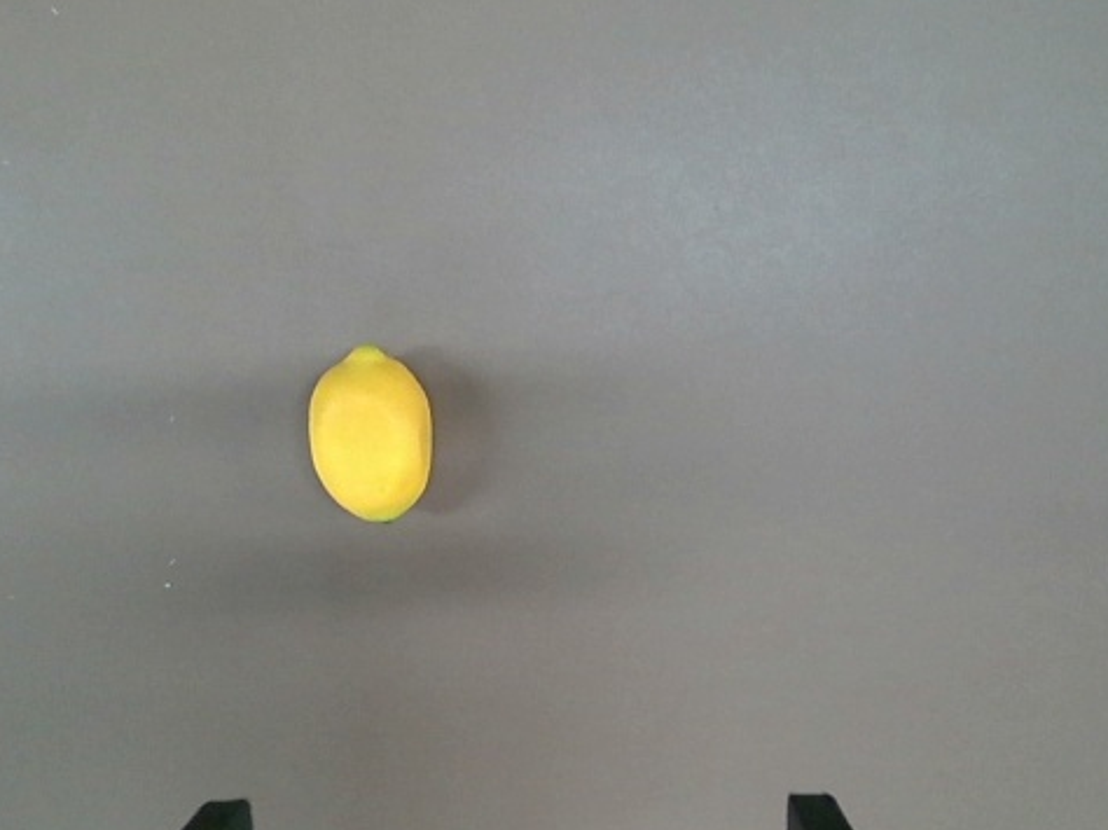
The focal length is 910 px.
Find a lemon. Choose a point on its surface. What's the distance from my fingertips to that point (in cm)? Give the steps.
Where the fingertips would meet: pixel (521, 812), depth ≈ 16.4 cm
Lemon: pixel (370, 407), depth ≈ 44.7 cm
Ahead = object depth - fingertip depth = 44.7 - 16.4 = 28.3 cm
Right of the fingertips ≈ -9.3 cm
Down from the fingertips ≈ -9.7 cm
Total distance = √(ahead² + right² + down²) = √(28.3² + (-9.3)² + (-9.7)²) = 31.3 cm
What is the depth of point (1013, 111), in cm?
46.0
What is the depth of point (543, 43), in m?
0.458
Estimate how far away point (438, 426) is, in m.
0.502
